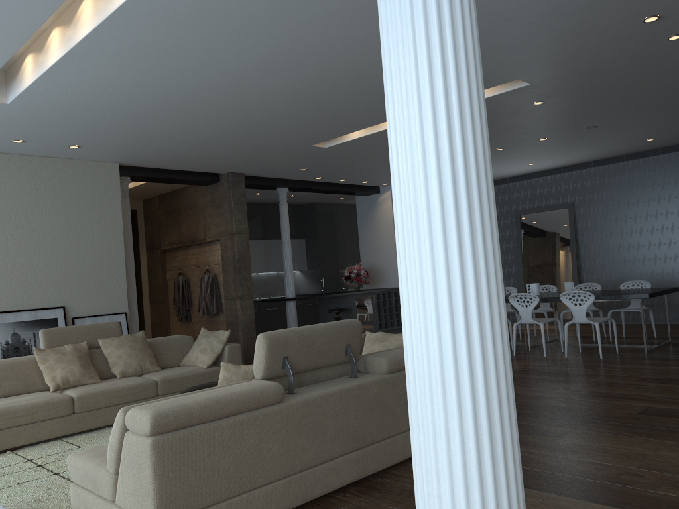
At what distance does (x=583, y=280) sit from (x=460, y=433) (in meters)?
11.0

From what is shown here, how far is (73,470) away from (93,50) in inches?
114

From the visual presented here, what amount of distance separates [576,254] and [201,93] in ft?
26.6

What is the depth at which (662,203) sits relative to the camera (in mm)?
10015

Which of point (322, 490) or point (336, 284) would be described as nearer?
point (322, 490)

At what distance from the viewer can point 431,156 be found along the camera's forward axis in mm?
925

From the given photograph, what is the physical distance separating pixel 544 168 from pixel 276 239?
5.81 meters

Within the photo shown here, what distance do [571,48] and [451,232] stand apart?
4.77 meters

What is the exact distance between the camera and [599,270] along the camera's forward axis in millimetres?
10802

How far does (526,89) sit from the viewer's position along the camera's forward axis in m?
6.07

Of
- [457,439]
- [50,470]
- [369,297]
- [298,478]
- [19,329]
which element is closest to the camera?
[457,439]

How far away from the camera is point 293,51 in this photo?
4.57 meters

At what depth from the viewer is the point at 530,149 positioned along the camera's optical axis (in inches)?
365

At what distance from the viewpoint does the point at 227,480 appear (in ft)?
9.06

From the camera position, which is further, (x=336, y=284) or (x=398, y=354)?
(x=336, y=284)

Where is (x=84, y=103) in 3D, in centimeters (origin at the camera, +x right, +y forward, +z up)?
(-234, 539, 139)

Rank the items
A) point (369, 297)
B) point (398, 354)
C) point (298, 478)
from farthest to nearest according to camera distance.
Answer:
point (369, 297)
point (398, 354)
point (298, 478)

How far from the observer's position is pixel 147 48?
431 centimetres

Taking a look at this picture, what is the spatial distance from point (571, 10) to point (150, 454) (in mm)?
3993

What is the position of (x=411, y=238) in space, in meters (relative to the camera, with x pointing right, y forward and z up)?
(0.12, 0.95, 0.03)

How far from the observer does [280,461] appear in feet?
9.80

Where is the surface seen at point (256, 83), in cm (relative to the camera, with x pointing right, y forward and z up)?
(-73, 523, 152)

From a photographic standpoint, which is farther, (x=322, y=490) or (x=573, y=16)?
(x=573, y=16)
